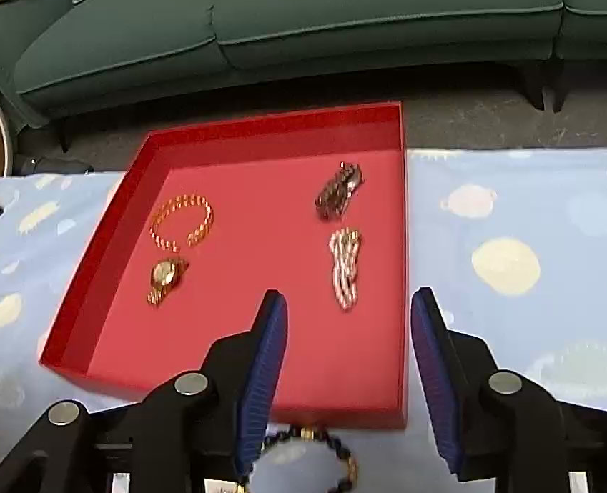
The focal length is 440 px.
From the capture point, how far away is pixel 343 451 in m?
0.233

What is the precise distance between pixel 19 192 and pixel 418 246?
51.1 cm

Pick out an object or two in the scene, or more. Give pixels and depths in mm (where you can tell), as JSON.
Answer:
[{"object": "red tray", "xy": [83, 326], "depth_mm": 309}, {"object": "gold bracelet", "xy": [181, 219]}, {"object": "gold watch", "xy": [166, 279], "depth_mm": 329}, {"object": "dark bead bracelet", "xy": [307, 474]}]

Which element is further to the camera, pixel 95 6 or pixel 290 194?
pixel 95 6

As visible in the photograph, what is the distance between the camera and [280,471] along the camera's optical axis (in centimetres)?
23.5

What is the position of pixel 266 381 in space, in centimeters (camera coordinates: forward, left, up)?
(9.7, 0.9, -3.1)

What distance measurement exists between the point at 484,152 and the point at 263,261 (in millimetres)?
201

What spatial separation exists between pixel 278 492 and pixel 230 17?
2.788ft

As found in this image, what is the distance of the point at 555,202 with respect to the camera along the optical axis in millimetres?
291

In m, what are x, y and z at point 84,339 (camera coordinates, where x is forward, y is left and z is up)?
(0.308, 0.170, -0.077)

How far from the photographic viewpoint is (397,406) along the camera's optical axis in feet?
0.635

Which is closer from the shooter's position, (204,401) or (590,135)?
(204,401)

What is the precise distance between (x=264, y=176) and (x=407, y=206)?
0.444 feet

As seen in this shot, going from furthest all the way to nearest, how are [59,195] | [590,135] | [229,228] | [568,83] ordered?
[568,83]
[590,135]
[59,195]
[229,228]

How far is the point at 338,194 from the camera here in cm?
33.9

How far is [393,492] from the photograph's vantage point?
212mm

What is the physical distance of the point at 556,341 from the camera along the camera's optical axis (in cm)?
23.4

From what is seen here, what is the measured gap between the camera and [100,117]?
141.9 centimetres
